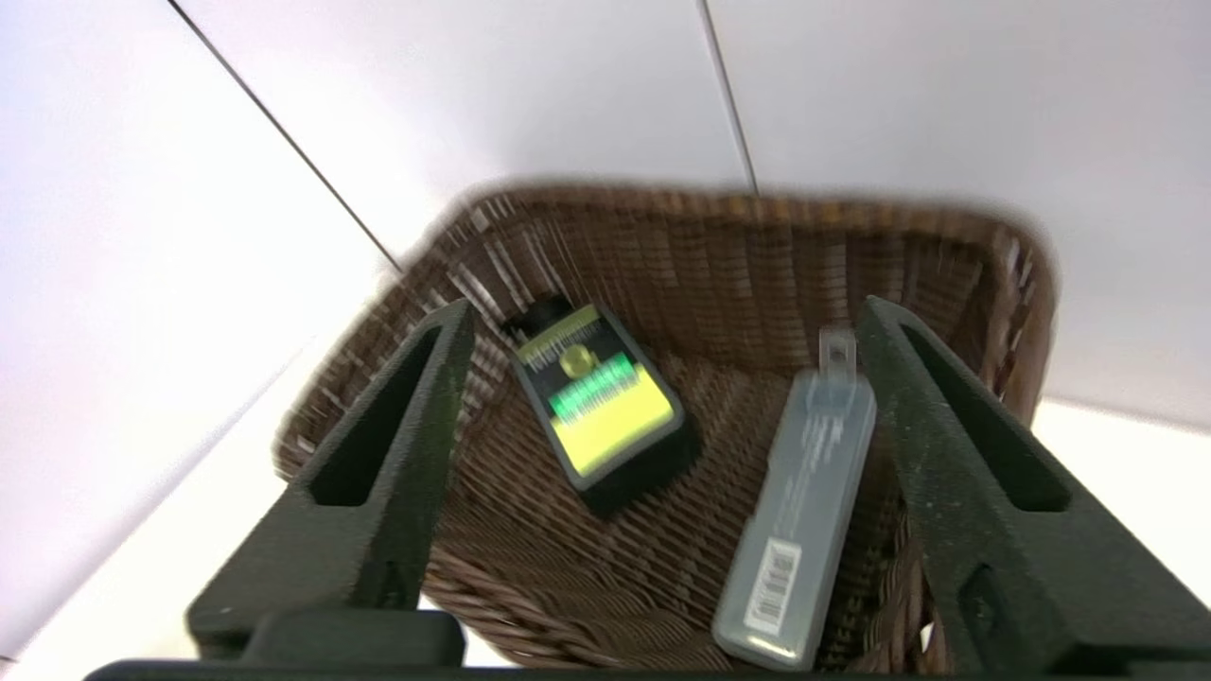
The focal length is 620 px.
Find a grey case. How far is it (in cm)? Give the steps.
Position in the image: (771, 611)
Edges: (764, 486), (851, 512)
Apparent size = √((851 - 764)² + (512 - 486)²) = 91 px
Actual size ≈ 3.5 cm
Depth = focal length · actual size / apparent size = 620 · 3.5 / 91 = 23.8 cm
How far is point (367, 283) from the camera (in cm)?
57.1
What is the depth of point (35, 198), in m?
0.39
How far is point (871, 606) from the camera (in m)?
0.23
